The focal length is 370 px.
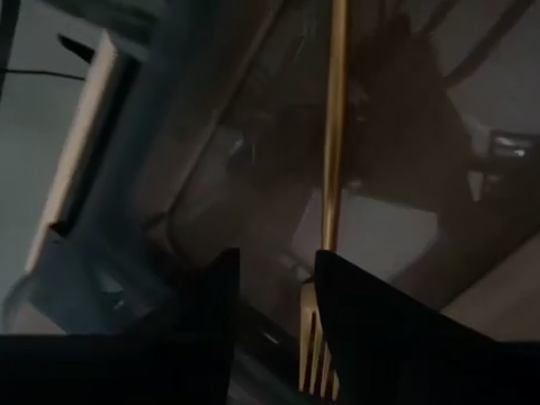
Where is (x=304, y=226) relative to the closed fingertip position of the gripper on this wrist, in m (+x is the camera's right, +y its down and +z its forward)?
(0.010, -0.010, 0.043)

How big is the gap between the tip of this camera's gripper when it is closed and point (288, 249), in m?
0.05

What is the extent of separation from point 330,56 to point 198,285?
0.305 ft

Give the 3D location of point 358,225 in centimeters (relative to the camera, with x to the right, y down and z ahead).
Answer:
(3.5, 0.9, 14.6)

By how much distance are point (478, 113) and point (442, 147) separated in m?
0.01

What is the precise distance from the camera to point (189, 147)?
15.7 cm

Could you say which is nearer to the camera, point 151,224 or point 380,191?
point 380,191

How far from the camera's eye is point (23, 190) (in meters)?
1.36

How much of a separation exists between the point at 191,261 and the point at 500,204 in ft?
0.43

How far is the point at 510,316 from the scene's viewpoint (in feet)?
0.46

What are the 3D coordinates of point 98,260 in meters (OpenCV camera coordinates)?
(-0.082, 0.028, 0.169)

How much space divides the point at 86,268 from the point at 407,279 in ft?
0.48

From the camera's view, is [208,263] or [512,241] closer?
[512,241]

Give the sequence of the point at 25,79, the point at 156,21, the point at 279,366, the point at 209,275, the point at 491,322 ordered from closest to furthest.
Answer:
the point at 209,275, the point at 156,21, the point at 491,322, the point at 279,366, the point at 25,79

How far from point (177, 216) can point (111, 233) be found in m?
0.03

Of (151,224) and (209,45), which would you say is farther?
(151,224)

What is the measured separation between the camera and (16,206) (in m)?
1.40

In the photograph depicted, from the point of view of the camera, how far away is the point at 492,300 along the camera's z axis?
0.14 metres

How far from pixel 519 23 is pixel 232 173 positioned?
0.354ft

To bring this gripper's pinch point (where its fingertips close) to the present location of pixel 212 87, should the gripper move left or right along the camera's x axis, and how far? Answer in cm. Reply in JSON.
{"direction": "left", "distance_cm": 2.8}

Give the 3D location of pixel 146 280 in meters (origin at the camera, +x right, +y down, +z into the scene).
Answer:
(-0.058, 0.037, 0.169)

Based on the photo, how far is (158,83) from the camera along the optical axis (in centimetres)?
13.8

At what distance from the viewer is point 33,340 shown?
35 mm

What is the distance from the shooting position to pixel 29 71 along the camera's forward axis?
1.16 metres

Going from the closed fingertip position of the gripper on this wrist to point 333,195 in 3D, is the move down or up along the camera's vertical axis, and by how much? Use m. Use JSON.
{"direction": "up", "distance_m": 0.023}

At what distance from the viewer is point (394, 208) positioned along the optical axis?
0.459ft

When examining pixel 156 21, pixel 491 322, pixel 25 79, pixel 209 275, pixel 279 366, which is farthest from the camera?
pixel 25 79
